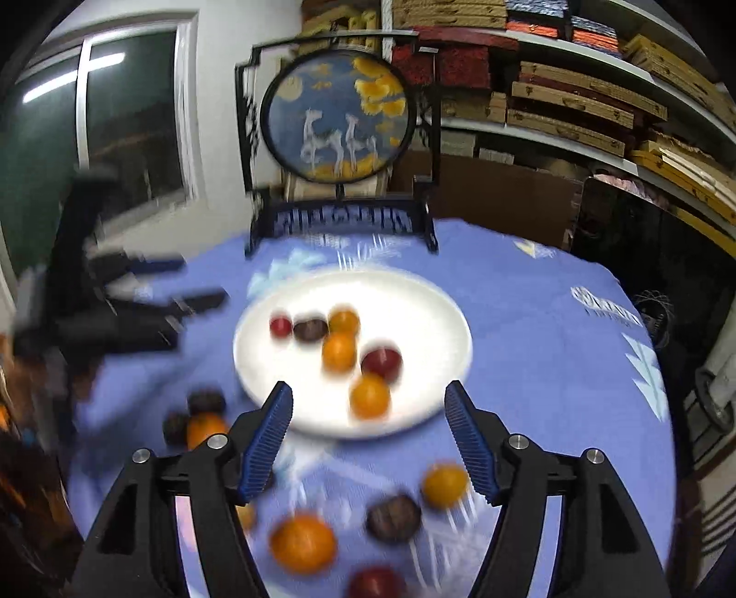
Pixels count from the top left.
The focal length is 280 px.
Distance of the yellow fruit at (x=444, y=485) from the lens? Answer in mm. About 166 millimetres.
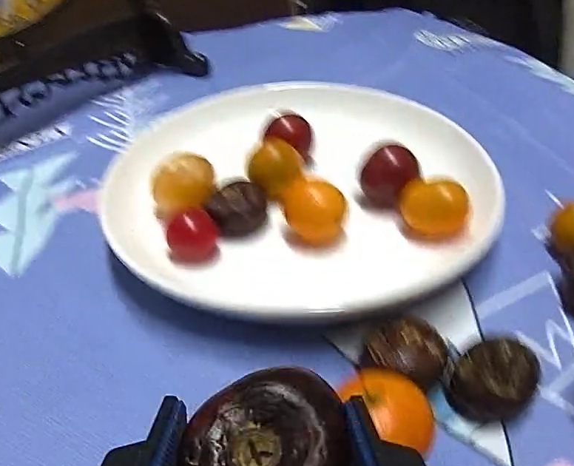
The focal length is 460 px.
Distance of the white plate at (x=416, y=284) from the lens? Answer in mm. About 196 millimetres.
